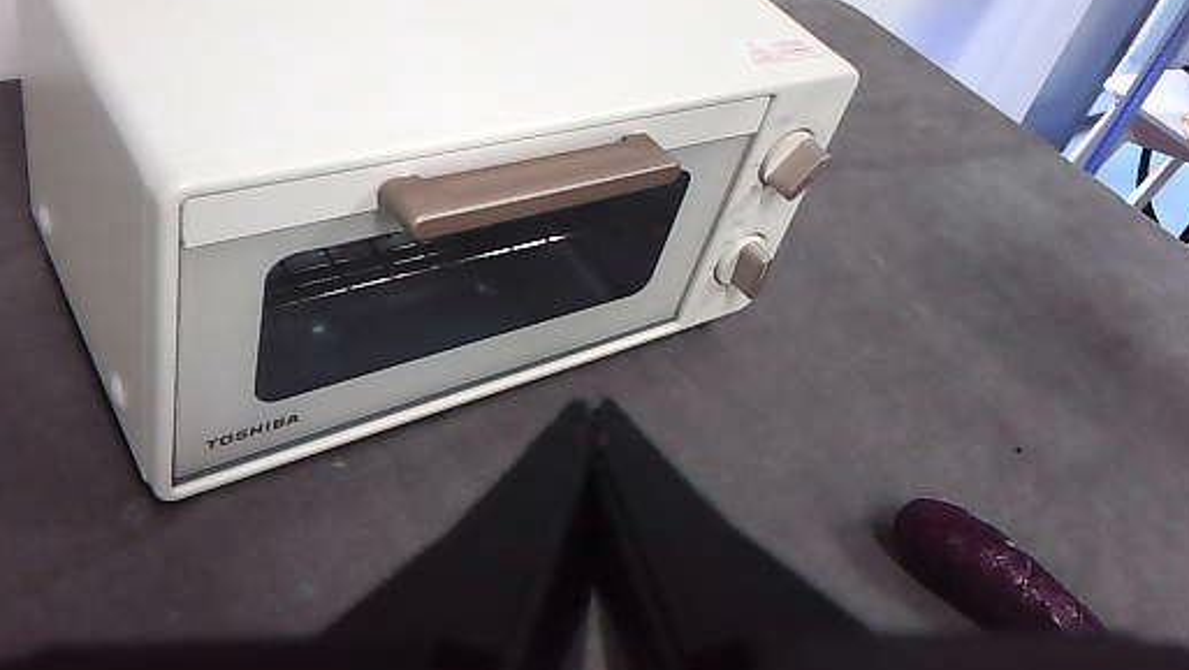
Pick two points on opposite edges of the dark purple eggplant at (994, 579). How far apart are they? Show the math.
True span ≈ 4.3 cm
Edge pixels: (968, 614), (1018, 548)
Span in the image = √((1018 − 968)² + (614 − 548)²) = 83 px
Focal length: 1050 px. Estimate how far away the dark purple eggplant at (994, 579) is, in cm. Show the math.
Depth = focal length × true span / span in the image = 1050 × 4.3 / 83 = 54.4 cm
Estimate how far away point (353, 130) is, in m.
0.40
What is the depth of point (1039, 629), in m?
0.53
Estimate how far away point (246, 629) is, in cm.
45.3
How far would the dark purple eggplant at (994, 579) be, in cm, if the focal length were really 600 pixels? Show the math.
Depth = focal length × true span / span in the image = 600 × 4.3 / 83 = 31.1 cm
